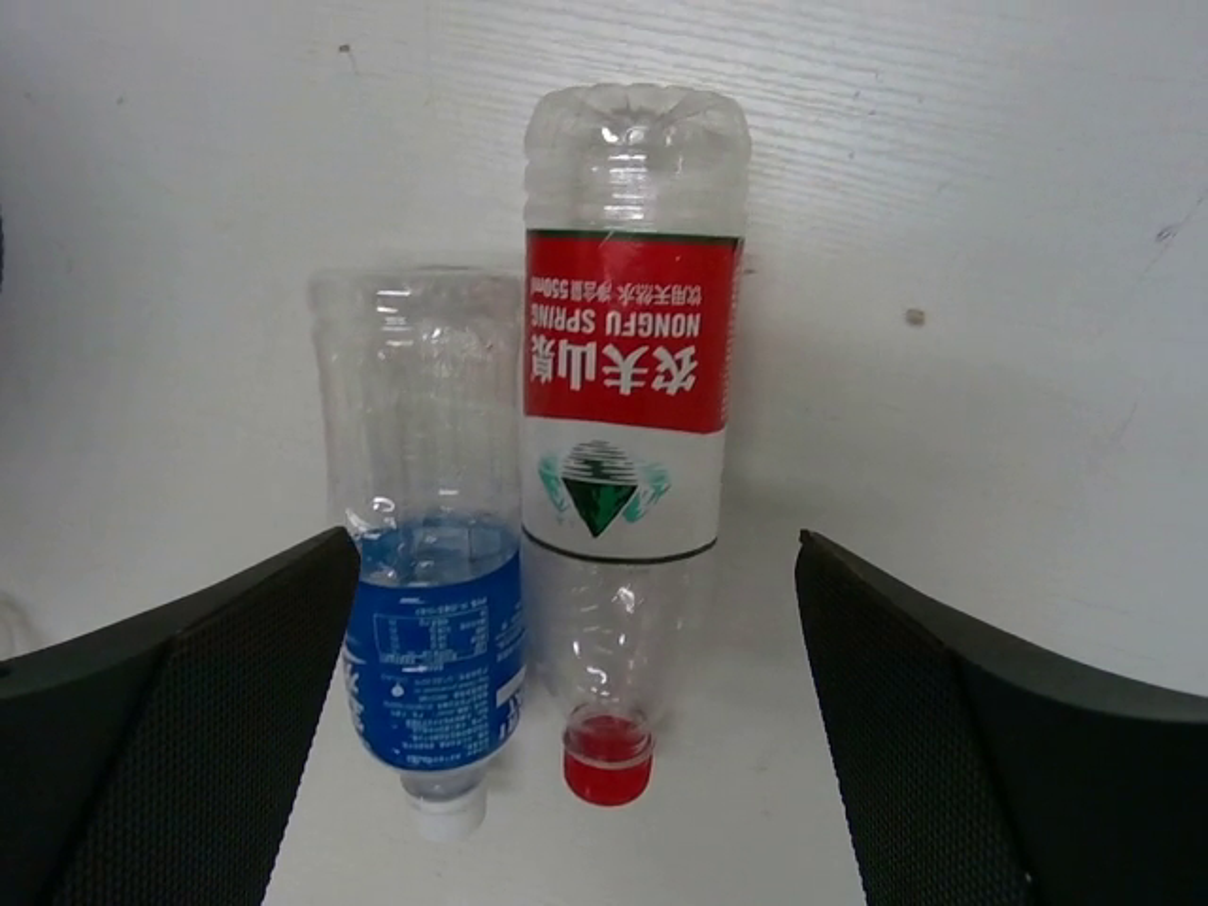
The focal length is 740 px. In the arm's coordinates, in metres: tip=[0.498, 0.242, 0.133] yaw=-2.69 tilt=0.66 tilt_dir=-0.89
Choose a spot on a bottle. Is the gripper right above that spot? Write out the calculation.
Bottle: pixel (635, 178)
Going straight down, the gripper lands at: (618, 474)
Offset right in the picture ≈ 0.004 m
Offset up in the picture ≈ 0.077 m
Picture right, in the arm's axes = (cos(yaw), sin(yaw)) = (cos(-2.69), sin(-2.69)) = (-0.900, -0.436)
Picture up, in the arm's axes = (-sin(yaw), cos(yaw)) = (0.436, -0.900)
Move = offset right × picture right + offset up × picture up = 0.004 × (-0.900, -0.436) + 0.077 × (0.436, -0.900) = (0.030, -0.071) m
Goal = tip + move = (0.498, 0.242) + (0.030, -0.071) = (0.528, 0.171) m
Distance to move = √(0.030² + (-0.071)²) = 0.077 m
Lined up (within 0.02 m)? 0.077 ≥ 0.02, so no
